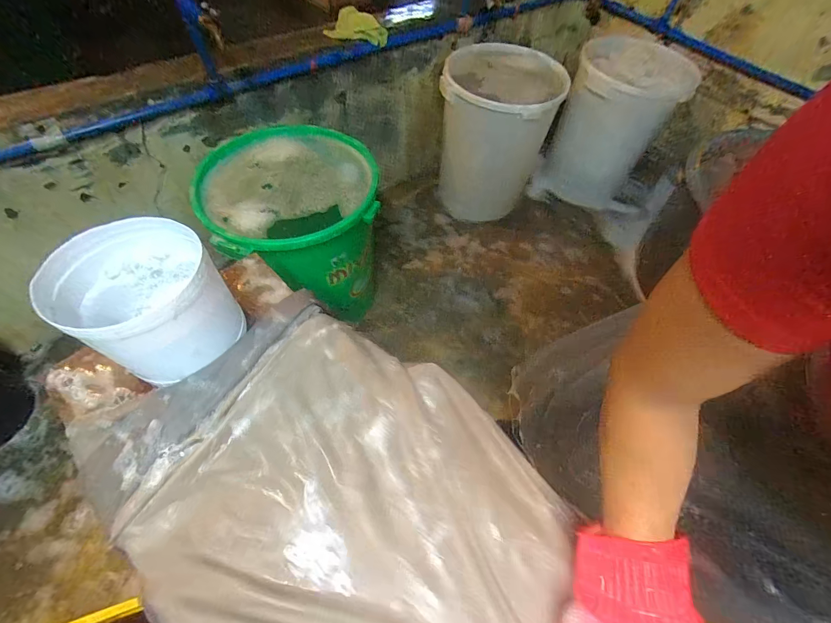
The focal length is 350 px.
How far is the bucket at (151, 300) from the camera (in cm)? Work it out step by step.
Opposite edges: (88, 229), (180, 381)
Actual size ≈ 21.6 cm
Size in pixels = √((180 − 88)² + (381 − 229)²) = 178 px
Depth = focal length × actual size / size in pixels = 350 × 21.6 / 178 = 42.5 cm
